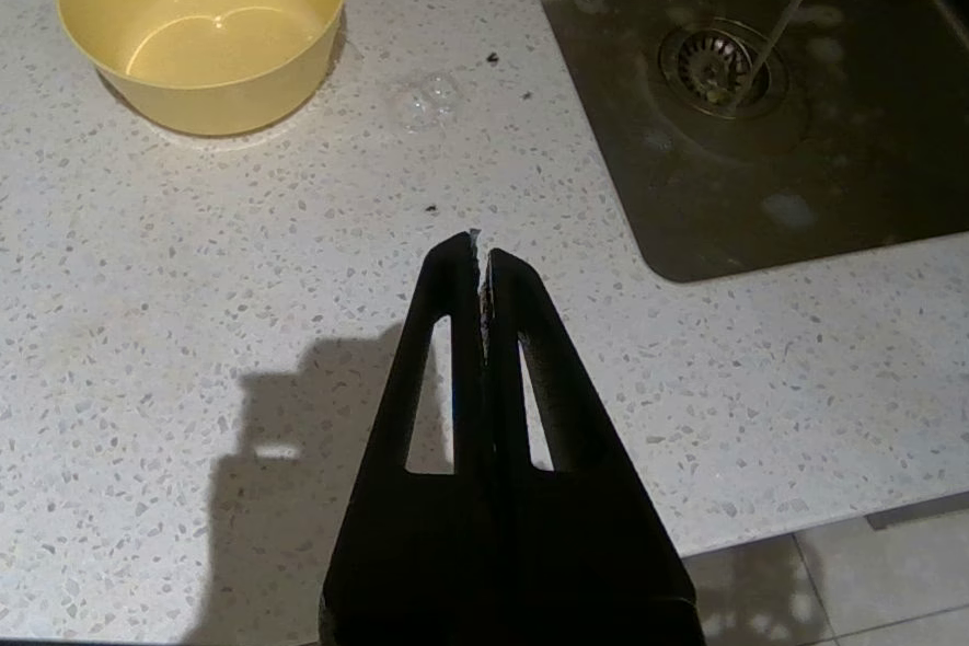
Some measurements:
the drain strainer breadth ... 4.4 in
